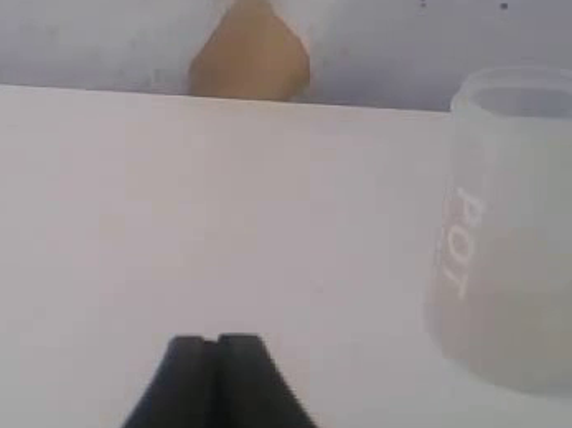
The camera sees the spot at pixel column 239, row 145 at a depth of 25.2 in.
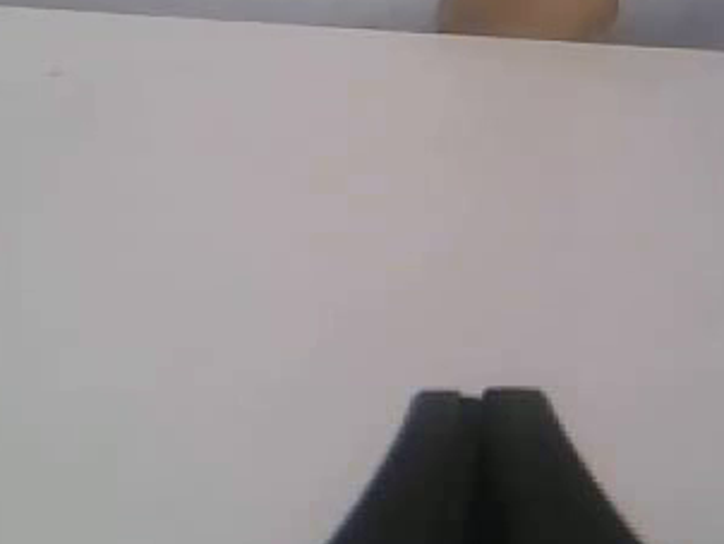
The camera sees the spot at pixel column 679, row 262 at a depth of 18.8 in.
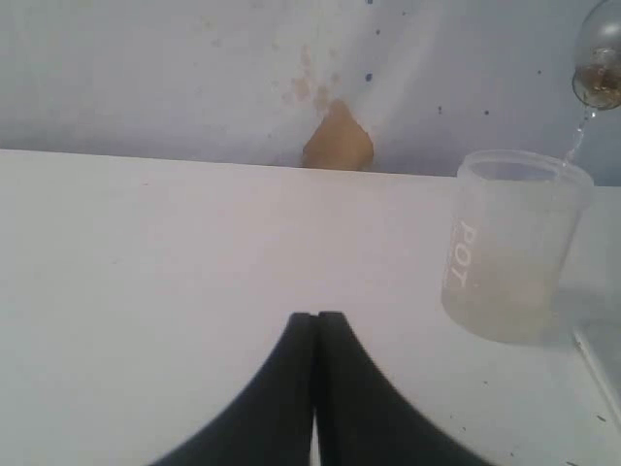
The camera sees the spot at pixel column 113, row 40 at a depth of 24.0 in.
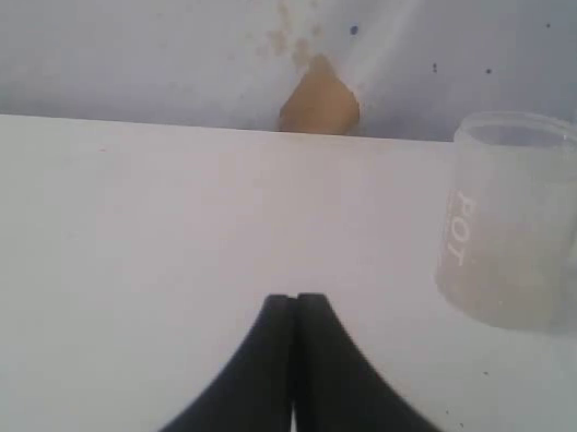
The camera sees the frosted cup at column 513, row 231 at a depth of 14.4 in.
